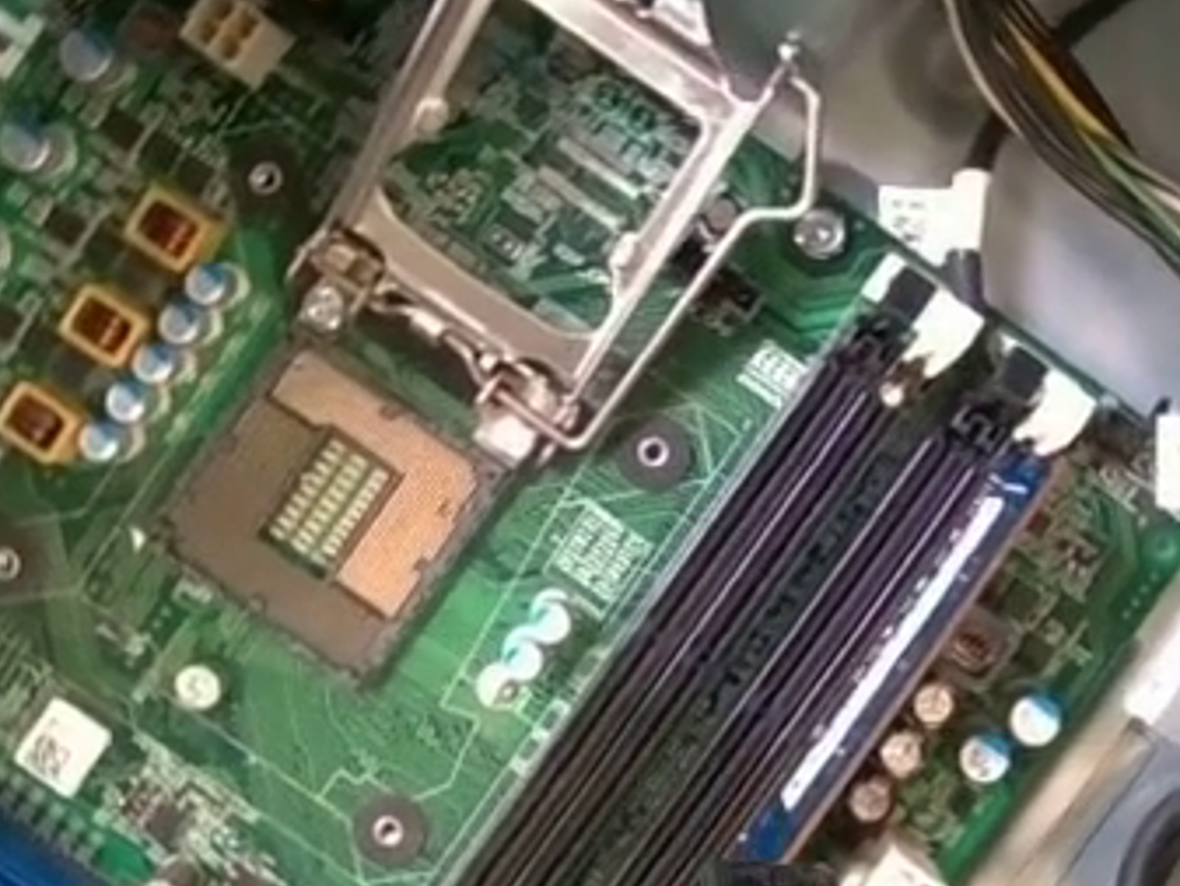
If a spotlight crossed the photo starting at the left edge, would it light the bare processor socket after or before lighting the centre? -> Before.
Someone told to hand over the right one of the ram and the bare processor socket, as seen in this photo, gives the ram. Was that wrong? -> No.
Reading the photo left to right like a line of English text, do you come to the ram before or after the photo's centre? -> After.
